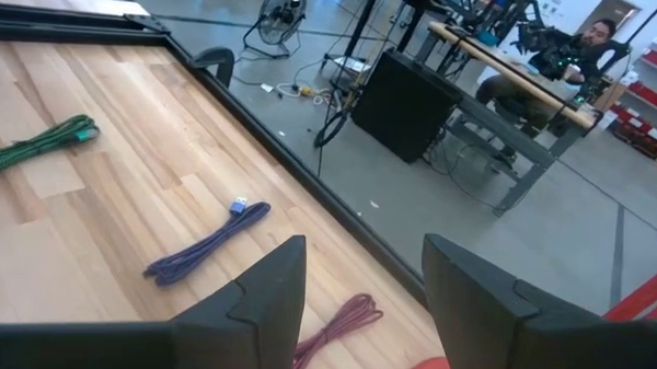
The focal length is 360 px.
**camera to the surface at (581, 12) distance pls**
Roughly 4451 millimetres.

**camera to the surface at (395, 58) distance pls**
Roughly 2465 millimetres.

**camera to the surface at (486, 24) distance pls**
Roughly 2760 millimetres.

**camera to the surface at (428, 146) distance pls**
Roughly 2577 millimetres.

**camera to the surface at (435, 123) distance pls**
Roughly 2462 millimetres.

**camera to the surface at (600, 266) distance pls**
Roughly 2676 millimetres.

